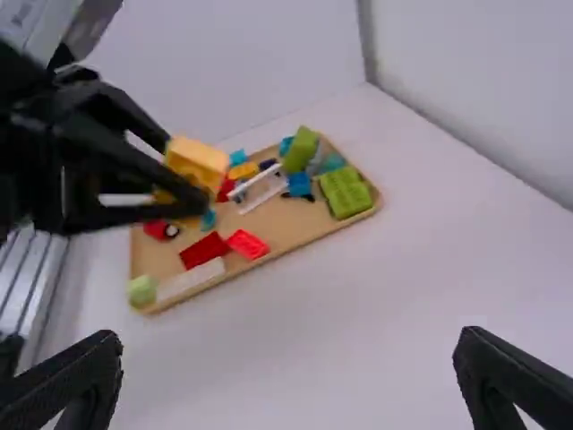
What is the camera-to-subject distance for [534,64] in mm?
408

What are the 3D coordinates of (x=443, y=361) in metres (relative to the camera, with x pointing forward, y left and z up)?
(0.325, -0.145, -0.132)

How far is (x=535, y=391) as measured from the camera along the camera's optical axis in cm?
6.5

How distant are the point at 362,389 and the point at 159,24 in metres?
0.66

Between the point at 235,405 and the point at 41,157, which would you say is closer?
the point at 41,157

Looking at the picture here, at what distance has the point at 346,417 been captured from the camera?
1.025ft

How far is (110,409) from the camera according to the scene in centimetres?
9.0

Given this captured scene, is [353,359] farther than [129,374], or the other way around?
[129,374]

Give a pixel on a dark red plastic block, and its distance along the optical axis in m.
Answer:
(203,250), 0.492 m

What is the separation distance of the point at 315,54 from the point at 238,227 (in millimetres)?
426

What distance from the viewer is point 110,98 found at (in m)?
0.20

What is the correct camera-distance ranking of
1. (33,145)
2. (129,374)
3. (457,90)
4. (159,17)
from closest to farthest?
(33,145) → (129,374) → (457,90) → (159,17)

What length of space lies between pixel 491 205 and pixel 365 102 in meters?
0.38

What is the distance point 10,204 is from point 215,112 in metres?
0.61

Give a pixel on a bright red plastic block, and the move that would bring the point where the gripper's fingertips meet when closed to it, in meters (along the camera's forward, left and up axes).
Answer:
(246,245), offset (0.396, 0.058, -0.001)

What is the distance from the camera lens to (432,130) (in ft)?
1.96

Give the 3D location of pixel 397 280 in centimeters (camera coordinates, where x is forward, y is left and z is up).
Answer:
(40.1, -12.5, -7.0)

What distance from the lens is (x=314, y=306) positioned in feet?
1.33

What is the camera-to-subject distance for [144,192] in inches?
8.42
